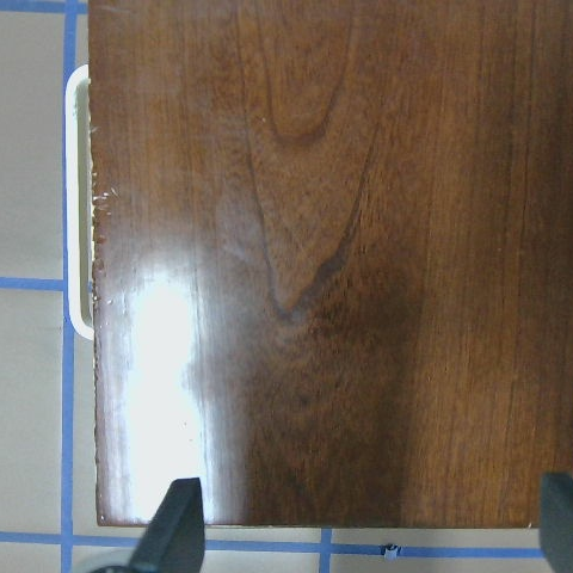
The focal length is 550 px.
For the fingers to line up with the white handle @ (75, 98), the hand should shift 18 centimeters left.
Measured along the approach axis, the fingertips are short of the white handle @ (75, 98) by 23 centimeters.
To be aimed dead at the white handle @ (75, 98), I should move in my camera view up.
